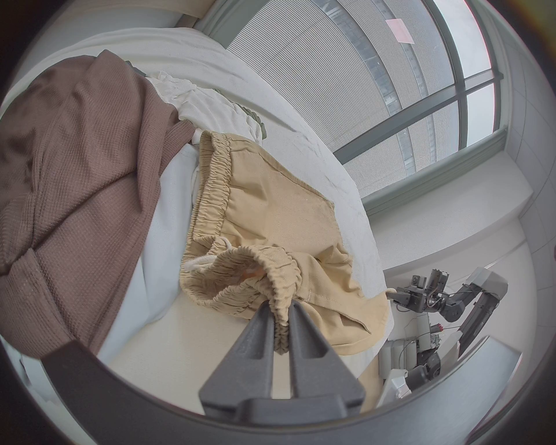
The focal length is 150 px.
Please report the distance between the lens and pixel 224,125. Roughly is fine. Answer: Pixel 224,125 is at a depth of 19cm.
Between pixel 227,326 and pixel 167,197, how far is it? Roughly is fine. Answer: As the crow flies, pixel 167,197 to pixel 227,326 is 15cm.
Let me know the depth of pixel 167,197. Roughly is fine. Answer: Pixel 167,197 sits 13cm from the camera.
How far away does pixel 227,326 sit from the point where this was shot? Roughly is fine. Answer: The estimated depth of pixel 227,326 from the camera is 14cm.
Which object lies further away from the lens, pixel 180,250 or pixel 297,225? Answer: Of pixel 180,250 and pixel 297,225, the one with the larger depth is pixel 297,225.
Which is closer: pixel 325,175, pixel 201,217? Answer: Looking at pixel 325,175 and pixel 201,217, what sits nearer the lens is pixel 201,217.
